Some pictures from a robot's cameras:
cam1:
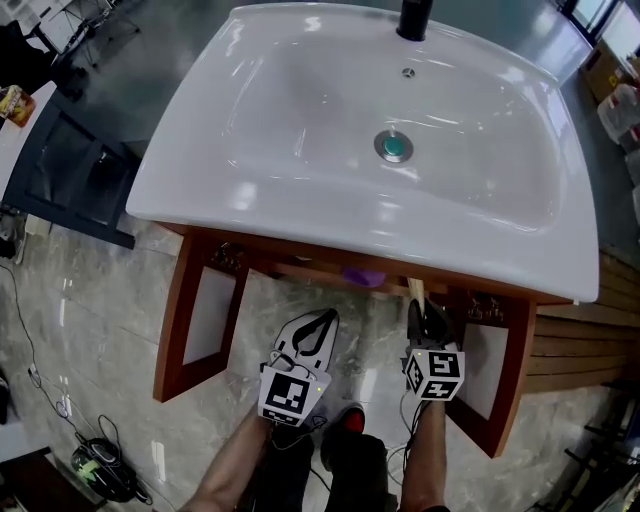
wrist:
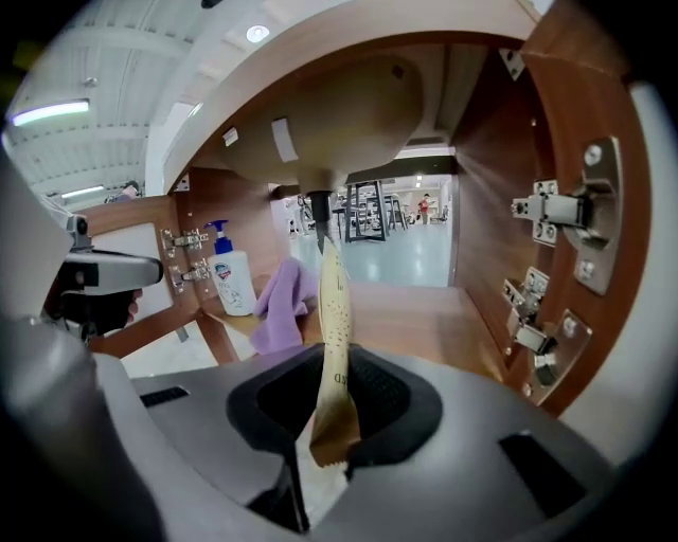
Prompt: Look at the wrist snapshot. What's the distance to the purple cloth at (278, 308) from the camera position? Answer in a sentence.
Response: From where the picture was taken, the purple cloth at (278, 308) is about 6.7 inches away.

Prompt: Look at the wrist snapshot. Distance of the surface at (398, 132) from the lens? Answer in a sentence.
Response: The depth of the surface at (398, 132) is 7.4 inches.

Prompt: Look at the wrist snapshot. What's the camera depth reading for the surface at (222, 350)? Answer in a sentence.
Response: The camera depth at the surface at (222, 350) is 14.2 inches.

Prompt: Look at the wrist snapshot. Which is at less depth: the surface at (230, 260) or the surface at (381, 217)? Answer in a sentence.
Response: The surface at (230, 260) and the surface at (381, 217) differ in depth, and the closer of them is the surface at (230, 260).

